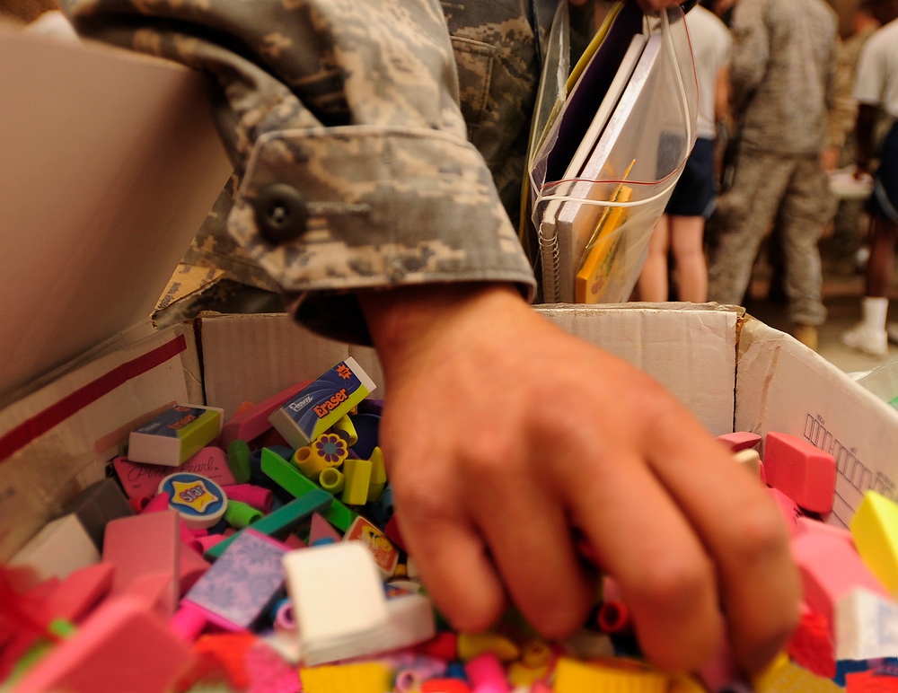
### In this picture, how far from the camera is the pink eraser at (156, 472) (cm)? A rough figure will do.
35 cm.

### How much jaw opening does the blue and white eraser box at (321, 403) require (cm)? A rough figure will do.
2 cm.

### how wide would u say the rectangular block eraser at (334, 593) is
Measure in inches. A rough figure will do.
1 in.

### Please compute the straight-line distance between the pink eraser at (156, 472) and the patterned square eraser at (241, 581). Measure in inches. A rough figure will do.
4 in.

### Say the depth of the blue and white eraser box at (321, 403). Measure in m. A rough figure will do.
0.38 m.

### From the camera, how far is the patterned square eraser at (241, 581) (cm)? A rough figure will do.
28 cm.

